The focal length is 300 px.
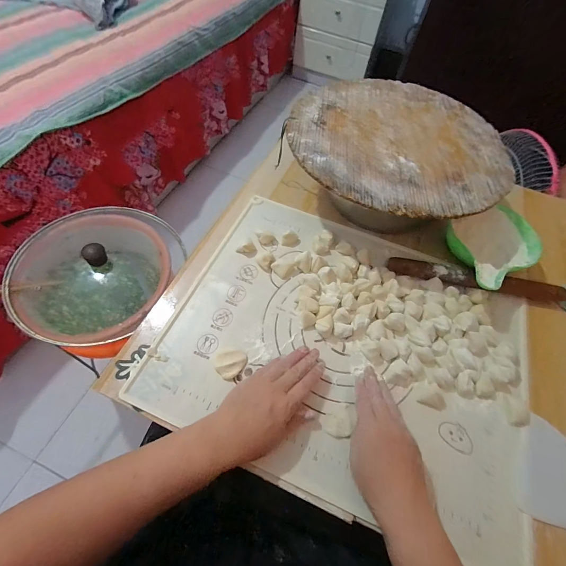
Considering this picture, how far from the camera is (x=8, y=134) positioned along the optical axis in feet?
2.196

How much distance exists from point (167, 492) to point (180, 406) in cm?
10.8

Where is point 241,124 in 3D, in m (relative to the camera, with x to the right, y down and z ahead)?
(-0.220, -0.846, 1.583)

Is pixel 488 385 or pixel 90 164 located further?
pixel 90 164

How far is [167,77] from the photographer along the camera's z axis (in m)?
0.969

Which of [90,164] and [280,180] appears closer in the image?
[280,180]

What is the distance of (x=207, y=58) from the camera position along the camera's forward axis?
115.3cm

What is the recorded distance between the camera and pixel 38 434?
80.4 centimetres

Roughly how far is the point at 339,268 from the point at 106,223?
1.712 ft

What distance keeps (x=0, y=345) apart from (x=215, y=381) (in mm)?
753

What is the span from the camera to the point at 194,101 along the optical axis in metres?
1.160

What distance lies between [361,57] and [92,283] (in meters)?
1.803

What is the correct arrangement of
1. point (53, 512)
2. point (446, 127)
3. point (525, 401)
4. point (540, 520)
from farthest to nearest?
point (446, 127) > point (525, 401) > point (540, 520) > point (53, 512)

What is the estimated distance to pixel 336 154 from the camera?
0.451 m

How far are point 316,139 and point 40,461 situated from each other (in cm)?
102.7

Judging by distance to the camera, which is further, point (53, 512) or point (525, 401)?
point (525, 401)

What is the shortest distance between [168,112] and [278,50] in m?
0.899

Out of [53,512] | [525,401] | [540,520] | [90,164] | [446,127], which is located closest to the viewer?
[53,512]

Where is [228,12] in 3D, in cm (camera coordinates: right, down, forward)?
(-21.4, -106.3, 116.5)

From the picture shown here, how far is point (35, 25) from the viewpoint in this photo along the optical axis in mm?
901

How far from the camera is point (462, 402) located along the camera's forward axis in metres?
0.399

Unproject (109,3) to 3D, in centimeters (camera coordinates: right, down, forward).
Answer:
(-55.9, -90.0, 95.2)

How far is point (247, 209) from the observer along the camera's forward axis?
55.4cm
